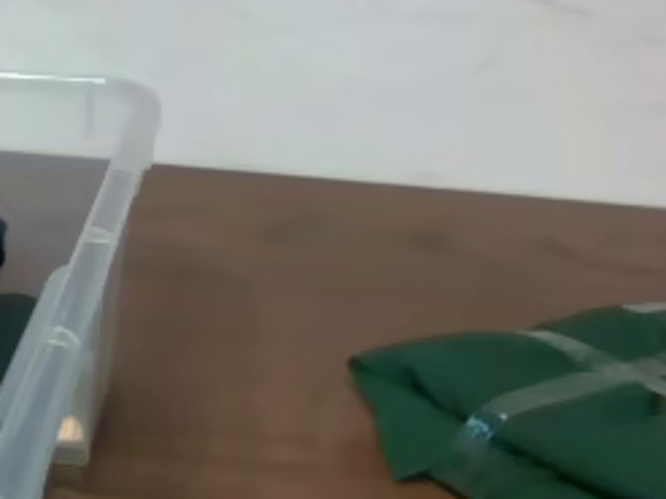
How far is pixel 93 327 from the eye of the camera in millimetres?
211

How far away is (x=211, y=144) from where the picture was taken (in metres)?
0.604

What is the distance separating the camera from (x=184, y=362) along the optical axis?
41.0 cm

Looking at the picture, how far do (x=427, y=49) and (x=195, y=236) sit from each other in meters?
0.190

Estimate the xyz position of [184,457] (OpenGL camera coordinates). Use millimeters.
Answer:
(-60, -85, -354)

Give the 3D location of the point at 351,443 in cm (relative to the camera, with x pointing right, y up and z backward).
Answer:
(0.6, -8.2, -37.9)

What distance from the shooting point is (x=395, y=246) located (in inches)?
21.29

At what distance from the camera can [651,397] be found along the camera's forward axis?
35.9cm

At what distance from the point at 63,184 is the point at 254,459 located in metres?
0.143

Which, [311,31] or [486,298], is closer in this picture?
[486,298]

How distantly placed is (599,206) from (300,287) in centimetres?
23.7

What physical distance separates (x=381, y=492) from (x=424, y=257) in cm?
20.3

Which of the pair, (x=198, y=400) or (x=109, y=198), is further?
(x=198, y=400)

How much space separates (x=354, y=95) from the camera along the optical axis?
593 mm

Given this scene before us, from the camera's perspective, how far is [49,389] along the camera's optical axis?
181mm

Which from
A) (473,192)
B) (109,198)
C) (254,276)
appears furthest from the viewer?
(473,192)

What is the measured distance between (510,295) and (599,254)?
3.31 inches

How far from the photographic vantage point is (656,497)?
302mm

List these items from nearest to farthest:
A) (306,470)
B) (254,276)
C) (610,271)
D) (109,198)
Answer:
(109,198) < (306,470) < (254,276) < (610,271)

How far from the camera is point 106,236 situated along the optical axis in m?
0.245

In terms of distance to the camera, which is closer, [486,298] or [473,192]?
[486,298]

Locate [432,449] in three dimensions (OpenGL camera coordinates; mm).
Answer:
(36, -76, -350)

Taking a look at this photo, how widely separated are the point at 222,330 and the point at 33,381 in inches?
10.18
